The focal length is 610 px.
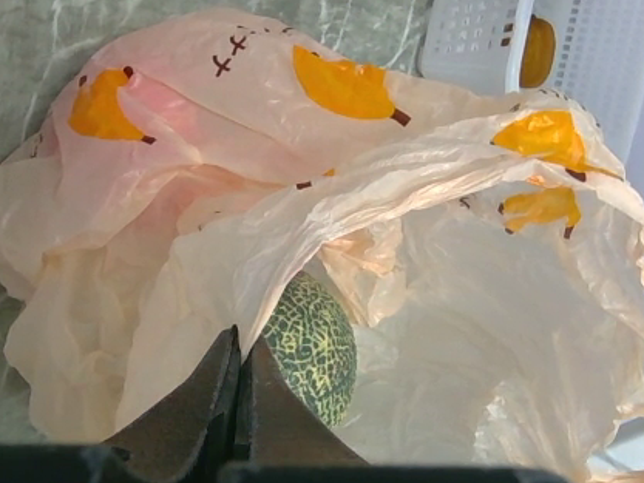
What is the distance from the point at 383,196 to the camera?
169 millimetres

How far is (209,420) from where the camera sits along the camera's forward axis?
8.8 centimetres

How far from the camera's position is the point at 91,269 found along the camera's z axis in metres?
0.231

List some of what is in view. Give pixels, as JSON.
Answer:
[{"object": "plastic bag", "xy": [396, 210]}]

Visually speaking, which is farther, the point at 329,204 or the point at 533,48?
the point at 533,48

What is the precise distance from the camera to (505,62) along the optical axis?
0.450 metres

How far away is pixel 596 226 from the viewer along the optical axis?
23.0 centimetres

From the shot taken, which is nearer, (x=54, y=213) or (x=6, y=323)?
(x=54, y=213)

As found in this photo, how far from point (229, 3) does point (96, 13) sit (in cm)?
9.1

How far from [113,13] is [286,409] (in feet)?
0.920

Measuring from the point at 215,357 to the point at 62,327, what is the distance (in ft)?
0.445

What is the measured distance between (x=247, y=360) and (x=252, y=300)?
0.078ft

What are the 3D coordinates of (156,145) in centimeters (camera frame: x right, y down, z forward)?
(-6.4, -3.7, 23.0)

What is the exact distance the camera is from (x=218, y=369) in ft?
0.370

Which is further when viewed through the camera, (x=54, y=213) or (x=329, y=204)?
(x=54, y=213)

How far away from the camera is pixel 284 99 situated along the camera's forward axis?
23.7 cm

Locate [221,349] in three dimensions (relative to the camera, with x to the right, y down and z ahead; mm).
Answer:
(-21, 23, 126)

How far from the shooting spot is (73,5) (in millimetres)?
294
